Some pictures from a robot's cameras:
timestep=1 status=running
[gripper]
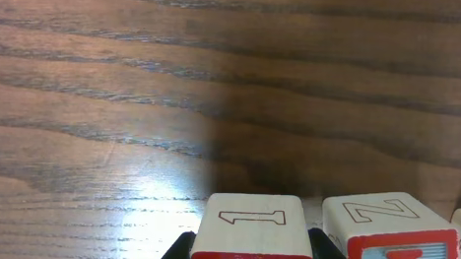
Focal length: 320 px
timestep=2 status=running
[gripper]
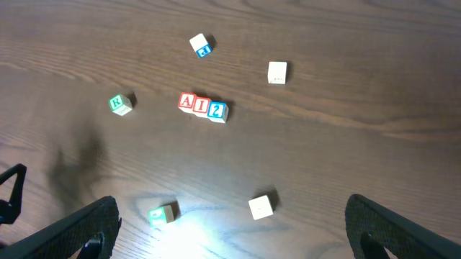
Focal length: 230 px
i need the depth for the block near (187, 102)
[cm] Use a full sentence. The camera is separated from the block near (187, 102) by 43.3 cm.
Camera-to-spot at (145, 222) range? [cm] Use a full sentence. Measured from the camera, the spot at (145, 222) is 42.9 cm away.
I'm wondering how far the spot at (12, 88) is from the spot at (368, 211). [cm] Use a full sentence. Measured point to point, the spot at (368, 211) and the spot at (12, 88) are 79.2 cm apart.
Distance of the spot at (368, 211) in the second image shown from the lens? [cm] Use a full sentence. From the lens, the spot at (368, 211) in the second image shown is about 7.7 cm away.
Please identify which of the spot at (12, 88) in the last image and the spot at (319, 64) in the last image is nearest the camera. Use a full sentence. Checking the spot at (12, 88) in the last image against the spot at (319, 64) in the last image, the one with less depth is the spot at (319, 64) in the last image.
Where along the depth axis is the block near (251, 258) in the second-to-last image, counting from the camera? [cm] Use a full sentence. The block near (251, 258) in the second-to-last image has a depth from the camera of 7.2 cm.
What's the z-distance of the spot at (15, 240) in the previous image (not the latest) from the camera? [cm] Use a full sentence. The range from the camera to the spot at (15, 240) in the previous image (not the latest) is 12.3 cm.
